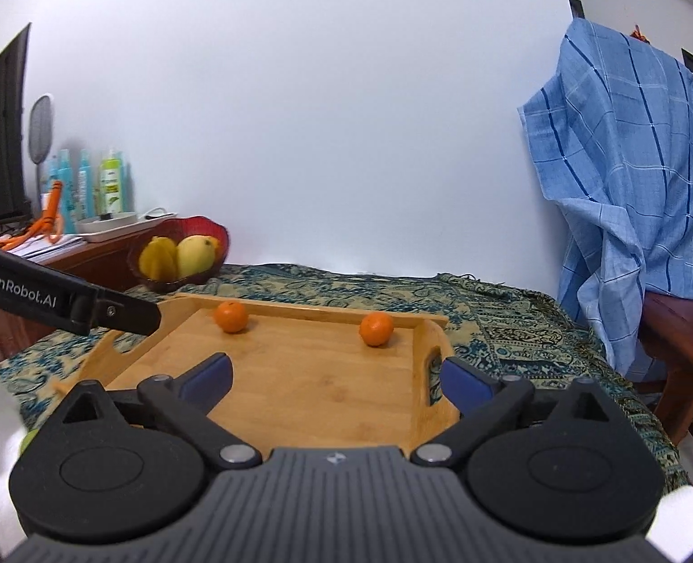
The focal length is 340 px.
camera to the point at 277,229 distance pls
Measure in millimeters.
783
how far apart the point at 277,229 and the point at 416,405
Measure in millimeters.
608
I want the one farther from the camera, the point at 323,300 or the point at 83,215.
point at 83,215
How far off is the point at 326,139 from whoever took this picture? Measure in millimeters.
703
